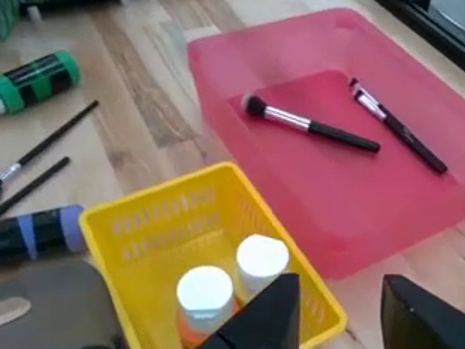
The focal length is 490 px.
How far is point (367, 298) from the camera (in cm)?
35.8
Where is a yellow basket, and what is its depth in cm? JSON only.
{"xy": [174, 228], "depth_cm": 36.0}
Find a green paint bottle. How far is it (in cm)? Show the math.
Location: (38, 80)
Opposite edges: (16, 69), (31, 105)
Size in the image = sqrt((31 - 16)**2 + (105 - 69)**2) = 39 px
Real size ~ 3.4 cm
Distance from the camera = focal length * real size / size in the image = 490 * 3.4 / 39 = 42.7 cm
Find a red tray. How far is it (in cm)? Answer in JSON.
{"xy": [358, 201], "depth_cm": 42.0}
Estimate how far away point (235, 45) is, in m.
0.466
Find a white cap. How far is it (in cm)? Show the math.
Location: (204, 288)
Opposite edges: (178, 299), (232, 299)
Size in the image = 232 - 178 = 54 px
Real size ~ 2.6 cm
Distance from the camera = focal length * real size / size in the image = 490 * 2.6 / 54 = 23.6 cm
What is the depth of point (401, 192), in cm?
43.1
